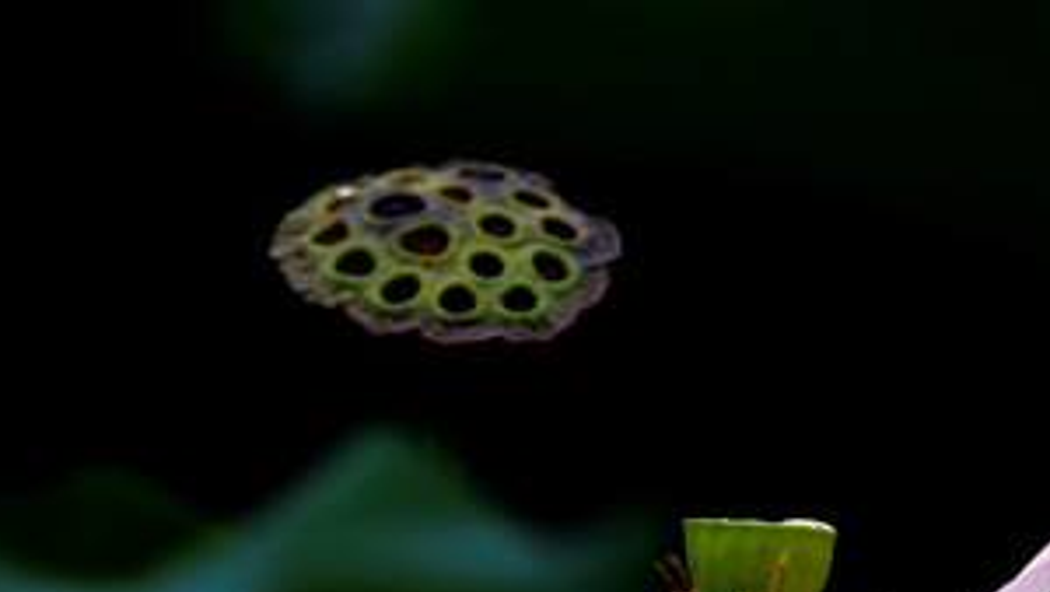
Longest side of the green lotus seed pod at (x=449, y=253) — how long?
Roughly 3.5 in
